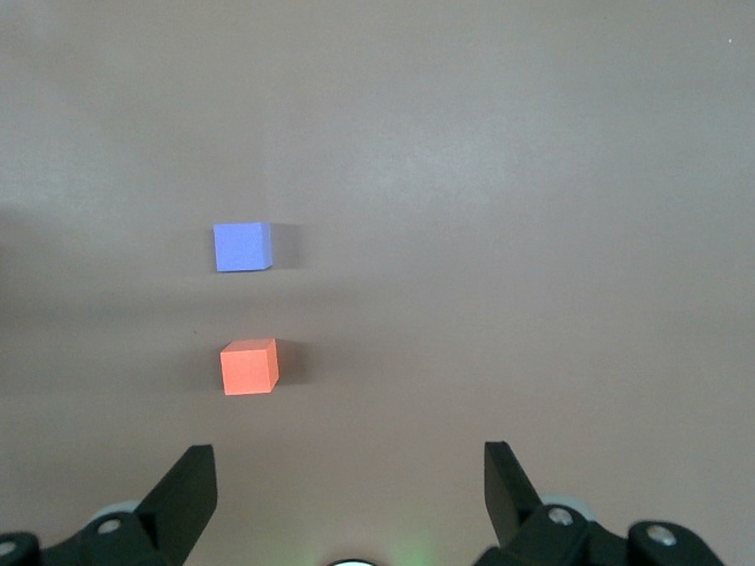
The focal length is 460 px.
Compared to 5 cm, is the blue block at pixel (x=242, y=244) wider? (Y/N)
Y
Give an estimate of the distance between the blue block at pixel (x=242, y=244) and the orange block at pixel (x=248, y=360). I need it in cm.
15.3
